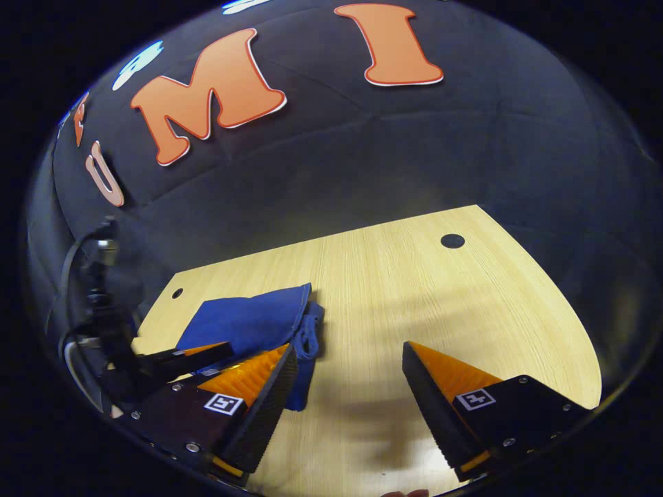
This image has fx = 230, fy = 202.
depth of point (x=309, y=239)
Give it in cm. about 62.6 cm
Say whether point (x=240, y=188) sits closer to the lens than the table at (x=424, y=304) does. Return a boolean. false
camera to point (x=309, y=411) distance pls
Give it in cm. about 23.1 cm
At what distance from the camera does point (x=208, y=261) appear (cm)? about 71.7 cm
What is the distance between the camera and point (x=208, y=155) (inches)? about 16.5 in
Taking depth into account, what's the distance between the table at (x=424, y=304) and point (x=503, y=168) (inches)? about 16.8 in
